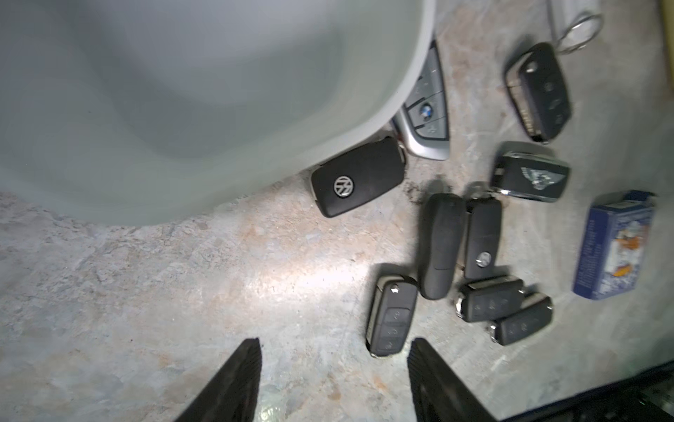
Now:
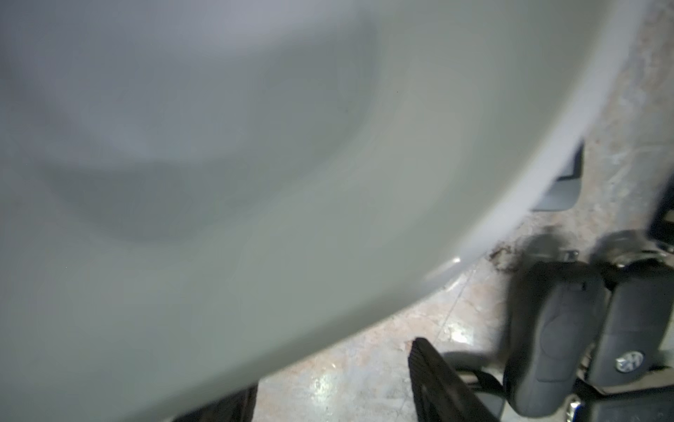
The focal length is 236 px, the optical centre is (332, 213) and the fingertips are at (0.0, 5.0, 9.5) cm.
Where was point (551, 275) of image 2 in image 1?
[438, 198]
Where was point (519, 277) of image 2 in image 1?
[423, 207]
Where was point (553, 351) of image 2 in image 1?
[441, 247]
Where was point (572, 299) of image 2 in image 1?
[449, 212]
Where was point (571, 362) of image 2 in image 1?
[452, 256]
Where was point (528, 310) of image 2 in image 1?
[428, 223]
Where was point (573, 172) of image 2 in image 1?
[445, 136]
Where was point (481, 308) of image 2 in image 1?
[403, 229]
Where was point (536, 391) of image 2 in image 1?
[434, 277]
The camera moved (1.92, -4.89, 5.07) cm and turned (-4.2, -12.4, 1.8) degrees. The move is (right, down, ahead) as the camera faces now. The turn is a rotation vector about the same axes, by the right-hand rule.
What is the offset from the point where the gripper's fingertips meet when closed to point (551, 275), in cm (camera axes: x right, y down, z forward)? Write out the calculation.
Match in image 1: (438, 198)
Lens distortion: small
With the camera's turn undone = (438, 198) rotated by (4.2, 12.4, -1.8) degrees = (508, 172)
Shift in y = 172 - 275 = -103 px
Pixels from centre = 172 - 213 = -41 px
Depth = (focal length × move down - pixels from centre × move ahead) / shift = (236 × (-4.89) - (-41) × 5.07) / (-103) = (-1154.04 - (-207.87)) / (-103) = -946.17 / (-103) = 9.2 cm
Right of the camera ≈ 8.5 cm
Down from the camera ≈ 2.2 cm
Offset = (right, down, depth) - fingertips = (8.5, 2.2, 9.2) - (0.0, 5.0, 9.5) = (8.5, -2.8, -0.3) cm
Would the fingertips close on that exact spot? no
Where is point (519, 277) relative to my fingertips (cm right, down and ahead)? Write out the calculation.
Match in image 1: (423, 207)
Lens distortion: small
With the camera's turn undone = (423, 207) rotated by (4.2, 12.4, -1.8) degrees = (488, 184)
Shift in y = 184 - 277 = -93 px
Pixels from centre = 184 - 213 = -29 px
Depth = (focal length × move down - pixels from centre × move ahead) / shift = (236 × (-4.89) - (-29) × 5.07) / (-93) = (-1154.04 - (-147.03)) / (-93) = -1007.01 / (-93) = 10.8 cm
Right of the camera ≈ 8.5 cm
Down from the camera ≈ 2.7 cm
Offset = (right, down, depth) - fingertips = (8.5, 2.7, 10.8) - (0.0, 5.0, 9.5) = (8.5, -2.3, 1.3) cm
Would the fingertips close on that exact spot? no
